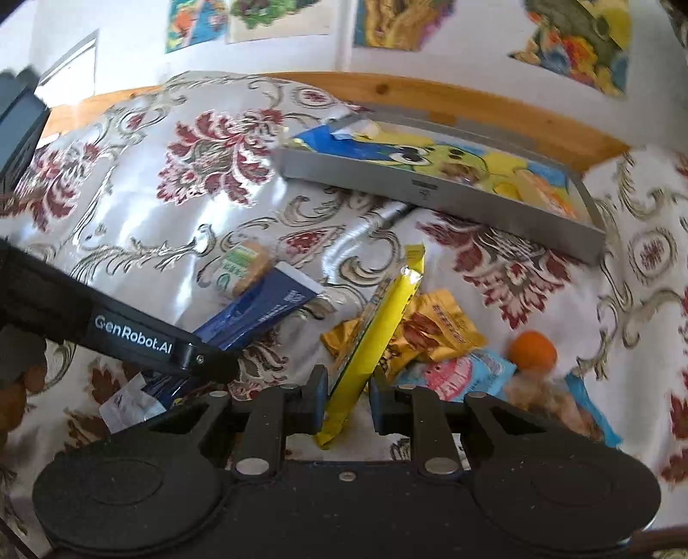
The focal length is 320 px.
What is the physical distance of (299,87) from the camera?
41.6cm

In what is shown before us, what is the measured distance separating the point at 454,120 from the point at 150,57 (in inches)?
34.58

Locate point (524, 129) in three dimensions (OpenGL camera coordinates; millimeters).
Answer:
(283, 268, -408)

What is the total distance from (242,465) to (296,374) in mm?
150

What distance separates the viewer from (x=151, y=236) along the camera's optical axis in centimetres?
26.9

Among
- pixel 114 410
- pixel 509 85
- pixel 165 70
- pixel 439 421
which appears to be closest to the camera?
pixel 439 421

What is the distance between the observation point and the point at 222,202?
0.31m

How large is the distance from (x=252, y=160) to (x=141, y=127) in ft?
0.52

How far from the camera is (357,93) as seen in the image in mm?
476

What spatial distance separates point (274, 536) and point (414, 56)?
64.9cm

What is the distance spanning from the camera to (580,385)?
0.551ft

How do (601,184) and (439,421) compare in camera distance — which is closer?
(439,421)

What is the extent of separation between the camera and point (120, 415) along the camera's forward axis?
0.15m

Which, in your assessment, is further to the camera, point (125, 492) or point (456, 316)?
point (456, 316)

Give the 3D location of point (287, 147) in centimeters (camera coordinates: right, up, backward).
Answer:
(-6.9, 16.9, -33.2)

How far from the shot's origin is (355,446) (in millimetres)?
153

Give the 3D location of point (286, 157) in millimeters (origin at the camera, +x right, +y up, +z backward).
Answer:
(-69, 157, -335)

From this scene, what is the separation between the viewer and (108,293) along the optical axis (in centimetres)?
22.1

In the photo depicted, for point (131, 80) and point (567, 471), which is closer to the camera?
point (567, 471)

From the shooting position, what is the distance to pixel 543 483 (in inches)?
1.77

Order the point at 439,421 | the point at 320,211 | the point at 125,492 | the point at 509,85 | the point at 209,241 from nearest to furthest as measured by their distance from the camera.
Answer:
1. the point at 125,492
2. the point at 439,421
3. the point at 209,241
4. the point at 320,211
5. the point at 509,85

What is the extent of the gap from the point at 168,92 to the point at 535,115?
0.56 meters

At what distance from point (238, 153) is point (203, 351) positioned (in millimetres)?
289
